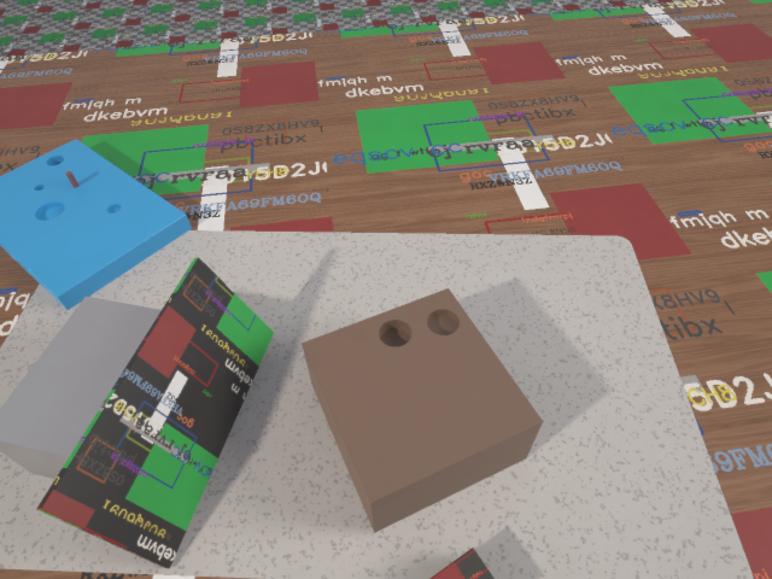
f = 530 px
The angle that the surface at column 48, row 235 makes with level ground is 0°.
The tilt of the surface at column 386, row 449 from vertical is 90°.
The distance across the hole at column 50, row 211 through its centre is 0.024 m.
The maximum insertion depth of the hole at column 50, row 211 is 0.005 m.
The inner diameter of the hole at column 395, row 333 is 0.021 m.
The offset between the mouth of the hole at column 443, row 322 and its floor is 0.007 m.
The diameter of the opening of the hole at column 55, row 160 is 0.016 m.
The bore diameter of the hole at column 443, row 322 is 0.021 m.
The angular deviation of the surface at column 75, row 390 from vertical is 90°.
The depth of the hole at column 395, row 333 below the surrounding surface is 0.010 m.
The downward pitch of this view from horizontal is 50°.
